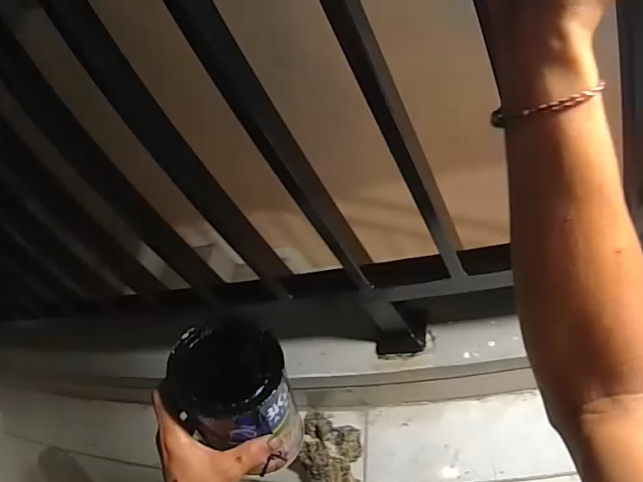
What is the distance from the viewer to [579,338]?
0.249 meters

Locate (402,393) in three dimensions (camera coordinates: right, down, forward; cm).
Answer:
(11.9, 23.9, 78.2)

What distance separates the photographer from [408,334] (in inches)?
26.14

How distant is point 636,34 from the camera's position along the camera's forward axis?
0.918ft

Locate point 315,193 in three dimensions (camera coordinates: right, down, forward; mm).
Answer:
(-6, -45, 494)

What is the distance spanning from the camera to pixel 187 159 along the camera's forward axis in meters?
0.486

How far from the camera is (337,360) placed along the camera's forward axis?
727mm

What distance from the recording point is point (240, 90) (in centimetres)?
39.8

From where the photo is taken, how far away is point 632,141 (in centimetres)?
36.0

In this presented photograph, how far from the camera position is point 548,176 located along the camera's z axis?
22.8 cm

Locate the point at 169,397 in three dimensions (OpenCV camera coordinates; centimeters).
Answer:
(-13.3, 13.1, 41.4)

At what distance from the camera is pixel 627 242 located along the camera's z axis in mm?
231
